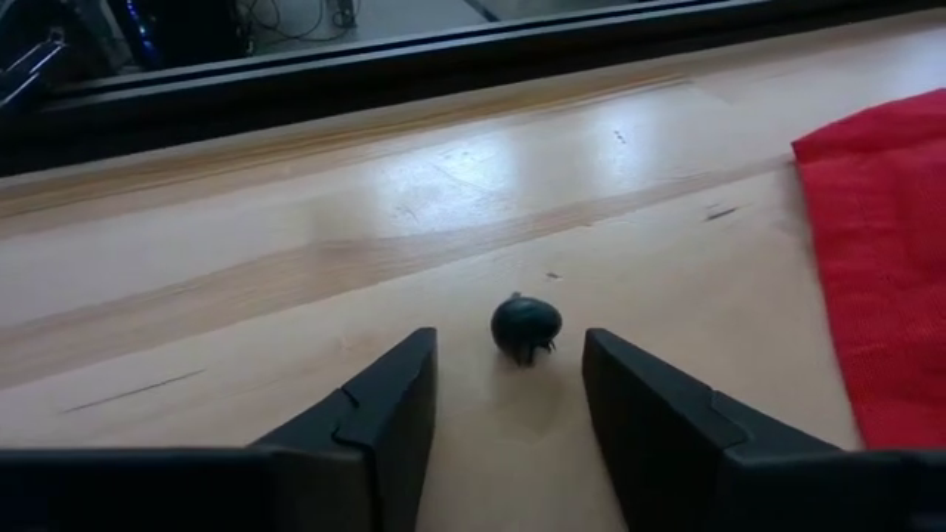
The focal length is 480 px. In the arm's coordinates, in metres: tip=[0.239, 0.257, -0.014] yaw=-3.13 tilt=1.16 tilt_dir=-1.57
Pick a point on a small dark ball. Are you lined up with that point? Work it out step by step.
Small dark ball: pixel (526, 318)
Spot straight below the gripper: (520, 353)
Error right in the picture ≈ 0.001 m
Error up in the picture ≈ 0.004 m
Picture right, in the arm's axes = (cos(yaw), sin(yaw)) = (cos(-3.13), sin(-3.13)) = (-1.000, -0.012)
Picture up, in the arm's axes = (-sin(yaw), cos(yaw)) = (0.012, -1.000)
Move = error right · picture right + error up · picture up = 0.001 · (-1.000, -0.012) + 0.004 · (0.012, -1.000) = (-0.001, -0.004) m
Target = tip + move = (0.239, 0.257) + (-0.001, -0.004) = (0.238, 0.253) m
Distance to move = √((-0.001)² + (-0.004)²) = 0.004 m
Lined up (within 0.02 m)? 0.004 < 0.02, so yes
